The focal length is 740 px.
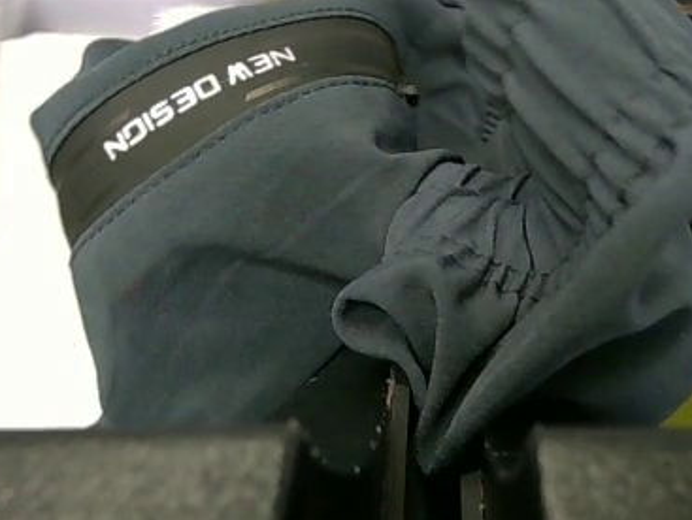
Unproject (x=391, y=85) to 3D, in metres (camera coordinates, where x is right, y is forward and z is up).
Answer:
(0.008, 0.129, 0.031)

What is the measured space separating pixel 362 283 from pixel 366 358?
10 mm

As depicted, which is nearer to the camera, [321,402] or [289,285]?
[321,402]

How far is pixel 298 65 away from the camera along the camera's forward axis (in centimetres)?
12.7

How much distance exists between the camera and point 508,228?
0.102 meters

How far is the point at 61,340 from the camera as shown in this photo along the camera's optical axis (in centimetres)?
59.3

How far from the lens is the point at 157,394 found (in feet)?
0.434

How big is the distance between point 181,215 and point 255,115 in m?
0.020

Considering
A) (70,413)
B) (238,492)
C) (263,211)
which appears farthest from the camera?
(70,413)

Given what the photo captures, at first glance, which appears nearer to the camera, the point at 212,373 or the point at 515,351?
the point at 515,351

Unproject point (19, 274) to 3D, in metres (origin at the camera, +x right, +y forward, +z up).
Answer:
(-0.252, 0.613, -0.010)

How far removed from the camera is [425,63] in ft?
0.458

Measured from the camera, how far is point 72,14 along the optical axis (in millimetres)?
749

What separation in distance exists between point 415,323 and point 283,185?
0.034m

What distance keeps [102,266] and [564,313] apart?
0.078 meters

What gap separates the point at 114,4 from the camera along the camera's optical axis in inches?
28.95

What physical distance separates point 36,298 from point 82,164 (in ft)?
1.690

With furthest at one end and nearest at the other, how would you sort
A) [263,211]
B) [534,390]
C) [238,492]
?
[263,211]
[534,390]
[238,492]

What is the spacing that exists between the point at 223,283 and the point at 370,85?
0.136 ft

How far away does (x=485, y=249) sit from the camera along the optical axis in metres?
0.100

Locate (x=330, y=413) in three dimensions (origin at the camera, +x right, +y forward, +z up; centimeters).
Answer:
(-0.1, 8.4, -1.7)

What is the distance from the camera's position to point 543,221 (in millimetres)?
102

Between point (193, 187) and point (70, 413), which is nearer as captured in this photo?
point (193, 187)
